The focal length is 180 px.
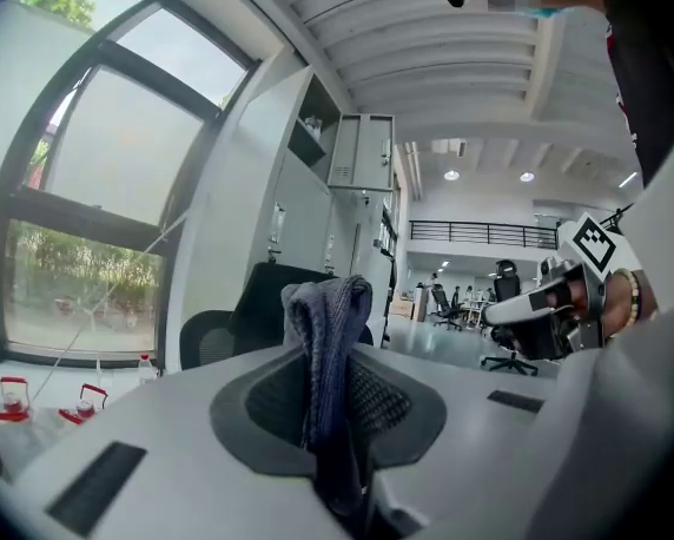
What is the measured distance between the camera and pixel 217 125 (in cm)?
74.8

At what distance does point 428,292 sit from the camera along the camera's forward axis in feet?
15.64

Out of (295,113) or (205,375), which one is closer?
(205,375)

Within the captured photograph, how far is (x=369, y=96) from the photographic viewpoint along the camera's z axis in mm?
1392

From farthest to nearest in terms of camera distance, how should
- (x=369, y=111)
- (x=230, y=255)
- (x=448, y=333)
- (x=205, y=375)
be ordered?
(x=448, y=333)
(x=369, y=111)
(x=230, y=255)
(x=205, y=375)

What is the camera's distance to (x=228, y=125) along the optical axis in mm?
714

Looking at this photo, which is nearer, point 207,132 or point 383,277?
point 207,132

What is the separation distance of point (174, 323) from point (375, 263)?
122.6 cm

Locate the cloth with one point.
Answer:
(328, 333)

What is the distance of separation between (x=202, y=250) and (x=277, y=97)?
0.67 m

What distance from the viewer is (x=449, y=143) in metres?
4.28

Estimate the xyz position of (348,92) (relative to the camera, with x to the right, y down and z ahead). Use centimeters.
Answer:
(15.8, -183.3, 136.6)

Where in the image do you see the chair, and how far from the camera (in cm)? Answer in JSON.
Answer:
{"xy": [256, 300], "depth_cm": 33.6}

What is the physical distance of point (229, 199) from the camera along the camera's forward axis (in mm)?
498

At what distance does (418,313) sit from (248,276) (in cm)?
514.9

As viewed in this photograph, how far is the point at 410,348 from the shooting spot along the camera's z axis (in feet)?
7.87

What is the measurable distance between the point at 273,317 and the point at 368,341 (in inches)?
13.67

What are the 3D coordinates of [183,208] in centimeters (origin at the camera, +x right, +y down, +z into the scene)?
(-81.9, -32.2, 72.7)

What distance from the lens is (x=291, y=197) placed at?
1.621 ft
